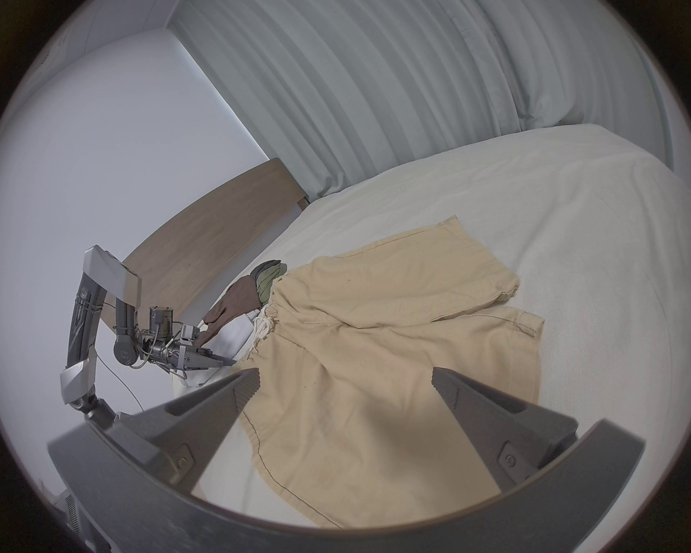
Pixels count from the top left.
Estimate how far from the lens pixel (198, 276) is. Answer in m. The camera is 0.81 metres from pixel (198, 276).
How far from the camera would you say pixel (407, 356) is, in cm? 19 centimetres or so.
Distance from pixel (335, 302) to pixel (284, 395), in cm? I get 16 centimetres.
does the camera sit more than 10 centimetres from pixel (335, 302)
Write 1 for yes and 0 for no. 1
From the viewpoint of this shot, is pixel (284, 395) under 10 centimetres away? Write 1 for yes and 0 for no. 0
